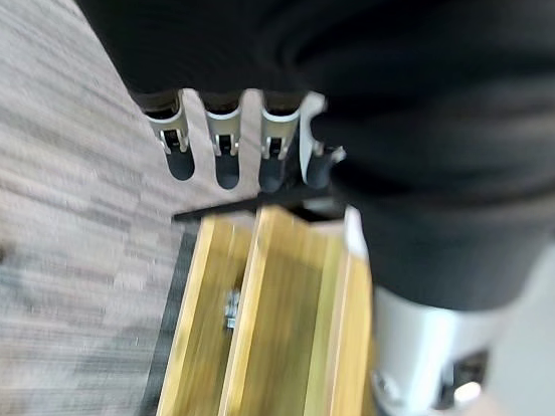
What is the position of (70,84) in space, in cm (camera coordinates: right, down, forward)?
(-40.1, -23.7, 62.8)

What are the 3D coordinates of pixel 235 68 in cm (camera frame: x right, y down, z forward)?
(-1.0, -3.2, 7.7)

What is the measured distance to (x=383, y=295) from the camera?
64mm

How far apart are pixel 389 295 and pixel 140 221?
0.71m

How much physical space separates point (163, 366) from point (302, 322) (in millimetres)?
361

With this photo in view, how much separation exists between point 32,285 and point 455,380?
683 mm

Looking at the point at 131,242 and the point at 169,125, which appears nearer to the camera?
the point at 169,125

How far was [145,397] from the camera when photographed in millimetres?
656

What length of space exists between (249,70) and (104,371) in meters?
0.73

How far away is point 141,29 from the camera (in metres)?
0.07

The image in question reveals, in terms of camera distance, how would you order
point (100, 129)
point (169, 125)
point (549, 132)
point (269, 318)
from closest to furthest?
1. point (549, 132)
2. point (169, 125)
3. point (269, 318)
4. point (100, 129)

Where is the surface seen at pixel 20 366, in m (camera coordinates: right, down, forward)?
(-0.445, 0.274, 0.514)

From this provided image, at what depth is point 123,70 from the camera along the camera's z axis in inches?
3.30

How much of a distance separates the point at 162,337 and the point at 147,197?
1.063 feet

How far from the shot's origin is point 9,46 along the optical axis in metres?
0.56

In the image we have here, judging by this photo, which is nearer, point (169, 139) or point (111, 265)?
point (169, 139)

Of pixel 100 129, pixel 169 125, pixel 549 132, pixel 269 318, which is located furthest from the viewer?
pixel 100 129

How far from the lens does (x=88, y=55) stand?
65.8 centimetres

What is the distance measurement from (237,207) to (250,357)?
0.27m

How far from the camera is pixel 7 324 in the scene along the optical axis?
20.06 inches

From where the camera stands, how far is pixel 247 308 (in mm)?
536

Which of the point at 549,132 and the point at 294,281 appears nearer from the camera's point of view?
the point at 549,132

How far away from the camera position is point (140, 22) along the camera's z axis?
6.6cm
